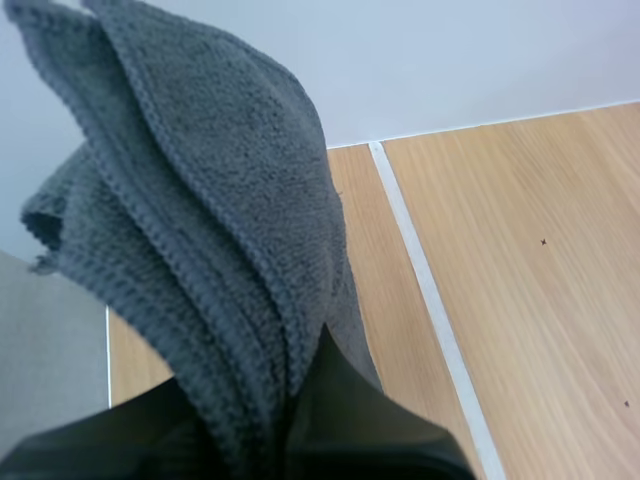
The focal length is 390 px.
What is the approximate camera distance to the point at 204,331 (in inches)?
3.00

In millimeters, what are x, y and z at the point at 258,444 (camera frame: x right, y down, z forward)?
(-14, 41, 77)

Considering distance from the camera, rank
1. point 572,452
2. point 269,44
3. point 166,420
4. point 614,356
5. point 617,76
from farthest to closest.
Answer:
point 617,76, point 614,356, point 572,452, point 269,44, point 166,420

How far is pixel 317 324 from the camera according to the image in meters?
0.100

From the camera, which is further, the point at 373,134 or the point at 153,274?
the point at 373,134

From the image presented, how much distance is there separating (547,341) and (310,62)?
0.247m

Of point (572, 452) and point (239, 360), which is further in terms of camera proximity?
point (572, 452)

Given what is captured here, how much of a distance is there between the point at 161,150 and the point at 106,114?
0.039 feet

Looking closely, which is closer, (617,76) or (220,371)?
(220,371)

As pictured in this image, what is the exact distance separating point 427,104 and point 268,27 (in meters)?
0.146

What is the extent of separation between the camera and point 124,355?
0.251m

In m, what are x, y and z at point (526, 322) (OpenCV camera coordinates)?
(0.144, 0.061, 0.278)

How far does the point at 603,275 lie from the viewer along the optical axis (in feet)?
0.973

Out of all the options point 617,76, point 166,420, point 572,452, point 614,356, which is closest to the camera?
point 166,420

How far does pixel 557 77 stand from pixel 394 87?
0.468 ft

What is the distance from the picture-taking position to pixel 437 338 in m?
0.269

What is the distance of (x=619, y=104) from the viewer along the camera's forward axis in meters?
0.369

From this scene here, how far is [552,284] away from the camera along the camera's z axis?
0.291 metres

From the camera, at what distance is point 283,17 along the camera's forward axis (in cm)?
19.9

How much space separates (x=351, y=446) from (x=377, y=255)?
0.243m

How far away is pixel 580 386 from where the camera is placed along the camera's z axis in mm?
262

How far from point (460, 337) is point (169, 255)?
0.240 m

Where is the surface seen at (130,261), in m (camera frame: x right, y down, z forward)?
(-0.037, 0.005, 0.073)
